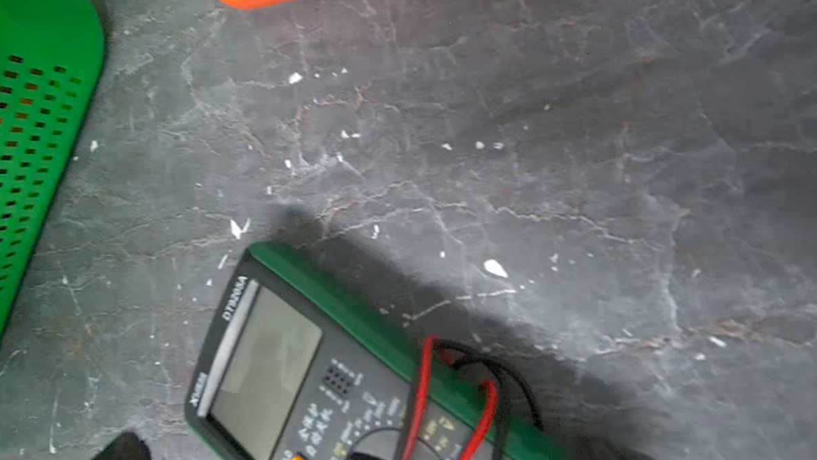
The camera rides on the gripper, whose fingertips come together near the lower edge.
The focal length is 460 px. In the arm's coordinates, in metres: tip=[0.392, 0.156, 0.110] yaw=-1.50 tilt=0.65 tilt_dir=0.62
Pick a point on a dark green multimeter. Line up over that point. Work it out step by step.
Dark green multimeter: pixel (297, 400)
Where the gripper would land: (447, 360)
Offset right in the picture ~ -0.059 m
Offset up in the picture ~ -0.020 m
Picture right, in the arm's axes = (cos(yaw), sin(yaw)) = (cos(-1.50), sin(-1.50)) = (0.071, -0.997)
Picture up, in the arm's axes = (-sin(yaw), cos(yaw)) = (0.997, 0.071)
Move = offset right * picture right + offset up * picture up = -0.059 * (0.071, -0.997) + (-0.020) * (0.997, 0.071) = (-0.024, 0.057) m
Goal = tip + move = (0.392, 0.156) + (-0.024, 0.057) = (0.368, 0.213) m
Length of the move = sqrt((-0.024)**2 + 0.057**2) = 0.062 m
Lined up before moving (within 0.02 m)? 0.062 >= 0.02, so no
